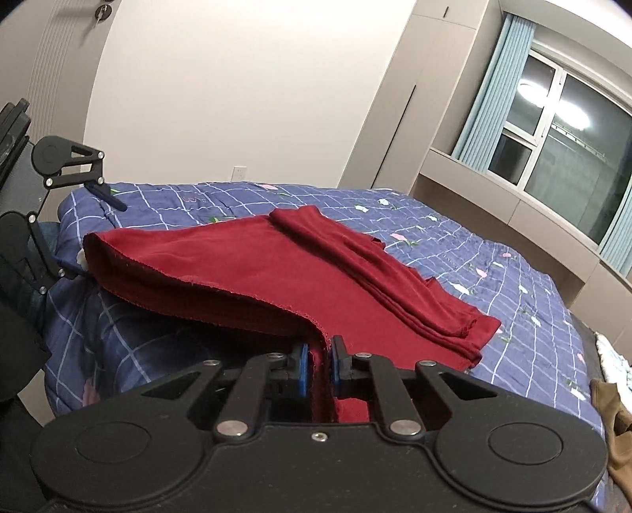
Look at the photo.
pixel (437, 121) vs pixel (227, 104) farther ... pixel (437, 121)
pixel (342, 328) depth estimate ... 318 millimeters
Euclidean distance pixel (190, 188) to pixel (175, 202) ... 100 millimeters
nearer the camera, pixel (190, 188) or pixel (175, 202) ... pixel (175, 202)
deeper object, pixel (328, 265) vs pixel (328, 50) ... pixel (328, 50)
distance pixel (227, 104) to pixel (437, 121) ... 1325 millimeters
